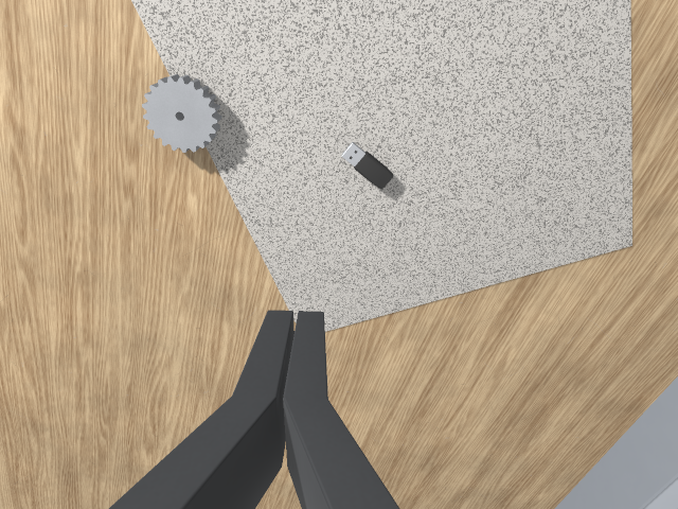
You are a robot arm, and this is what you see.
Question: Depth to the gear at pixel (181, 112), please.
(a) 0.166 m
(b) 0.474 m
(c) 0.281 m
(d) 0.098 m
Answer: (c) 0.281 m

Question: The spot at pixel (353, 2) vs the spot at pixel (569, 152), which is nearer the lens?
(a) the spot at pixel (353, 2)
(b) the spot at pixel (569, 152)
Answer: (a) the spot at pixel (353, 2)

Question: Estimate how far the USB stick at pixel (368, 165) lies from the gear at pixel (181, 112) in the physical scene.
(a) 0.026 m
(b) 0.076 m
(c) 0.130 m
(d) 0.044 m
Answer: (c) 0.130 m

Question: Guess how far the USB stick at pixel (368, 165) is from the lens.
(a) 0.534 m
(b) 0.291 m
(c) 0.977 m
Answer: (b) 0.291 m

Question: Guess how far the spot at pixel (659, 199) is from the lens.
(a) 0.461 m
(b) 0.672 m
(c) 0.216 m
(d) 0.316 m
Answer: (d) 0.316 m

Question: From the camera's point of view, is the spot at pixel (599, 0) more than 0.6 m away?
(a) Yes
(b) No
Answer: (b) No

